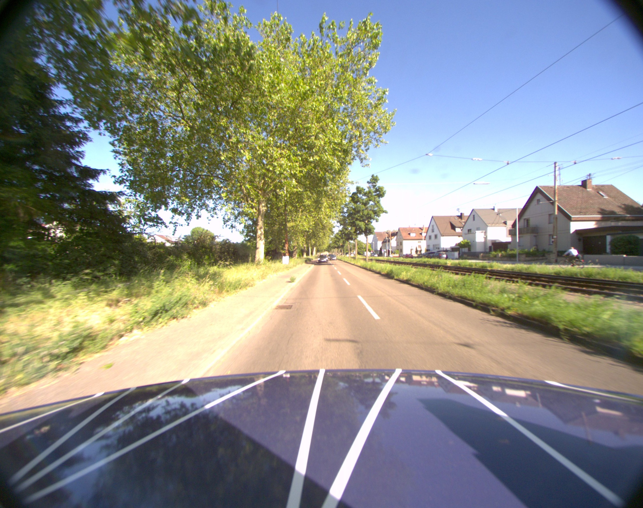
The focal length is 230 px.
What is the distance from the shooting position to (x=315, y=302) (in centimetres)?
790

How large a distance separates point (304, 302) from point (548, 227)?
39.2 metres

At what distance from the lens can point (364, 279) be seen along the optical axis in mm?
15657

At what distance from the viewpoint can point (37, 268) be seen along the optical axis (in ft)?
25.2

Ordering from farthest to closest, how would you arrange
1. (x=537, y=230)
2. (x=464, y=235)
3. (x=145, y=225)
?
(x=464, y=235)
(x=537, y=230)
(x=145, y=225)

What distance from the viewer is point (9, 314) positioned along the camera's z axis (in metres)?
4.95

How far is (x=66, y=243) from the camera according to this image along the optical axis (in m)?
9.68

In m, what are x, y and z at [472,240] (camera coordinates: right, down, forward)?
(29.17, -3.14, 44.07)

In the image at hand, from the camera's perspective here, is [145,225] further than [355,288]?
Yes

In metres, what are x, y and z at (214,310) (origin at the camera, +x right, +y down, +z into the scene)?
(-3.15, 1.57, 6.60)

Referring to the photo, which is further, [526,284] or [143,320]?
[526,284]

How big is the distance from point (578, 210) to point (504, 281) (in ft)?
91.7

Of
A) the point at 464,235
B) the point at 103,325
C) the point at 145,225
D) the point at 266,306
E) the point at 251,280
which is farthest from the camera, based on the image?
the point at 464,235

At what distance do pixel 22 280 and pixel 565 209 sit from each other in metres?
46.7

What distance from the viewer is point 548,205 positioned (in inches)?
1208

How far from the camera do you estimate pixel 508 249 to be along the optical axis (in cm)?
3619

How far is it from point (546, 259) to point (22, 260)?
1688 inches

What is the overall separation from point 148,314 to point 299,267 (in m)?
21.9

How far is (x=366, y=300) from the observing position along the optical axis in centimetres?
872

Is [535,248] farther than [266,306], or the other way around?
[535,248]

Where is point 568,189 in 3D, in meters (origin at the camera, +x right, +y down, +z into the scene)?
(34.74, -9.49, 31.93)

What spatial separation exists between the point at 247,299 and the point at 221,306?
1.29m

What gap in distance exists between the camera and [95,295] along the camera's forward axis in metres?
6.75
